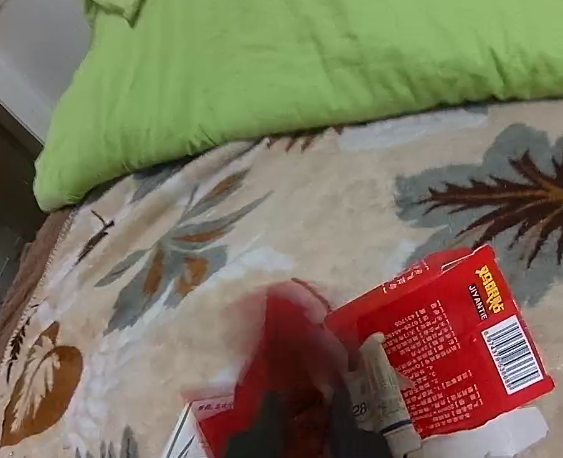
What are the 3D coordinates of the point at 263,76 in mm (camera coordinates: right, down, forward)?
(-16, -131, 307)

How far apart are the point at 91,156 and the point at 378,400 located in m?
0.415

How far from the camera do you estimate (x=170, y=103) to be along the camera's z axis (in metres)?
0.350

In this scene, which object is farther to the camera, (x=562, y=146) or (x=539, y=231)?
(x=562, y=146)

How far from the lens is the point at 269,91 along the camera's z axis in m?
0.308

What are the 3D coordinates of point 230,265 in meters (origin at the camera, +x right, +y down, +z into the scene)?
(-0.033, 0.023, 0.245)

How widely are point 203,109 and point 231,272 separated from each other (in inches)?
7.01

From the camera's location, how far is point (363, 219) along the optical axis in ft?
0.758

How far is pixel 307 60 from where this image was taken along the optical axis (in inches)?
11.37

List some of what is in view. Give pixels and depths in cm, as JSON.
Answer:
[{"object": "blurred red wrapper", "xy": [291, 333], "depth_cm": 13.7}, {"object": "red carton", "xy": [457, 357], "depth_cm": 13.7}]

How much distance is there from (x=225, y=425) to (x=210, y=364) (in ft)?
0.219

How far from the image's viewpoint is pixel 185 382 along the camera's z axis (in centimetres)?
19.6

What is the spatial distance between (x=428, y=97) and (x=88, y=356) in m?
0.338

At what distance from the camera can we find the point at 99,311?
0.299m

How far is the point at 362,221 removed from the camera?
0.757 feet

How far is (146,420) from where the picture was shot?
0.191 metres

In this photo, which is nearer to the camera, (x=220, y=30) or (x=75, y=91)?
(x=220, y=30)

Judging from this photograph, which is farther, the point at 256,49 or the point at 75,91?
the point at 75,91
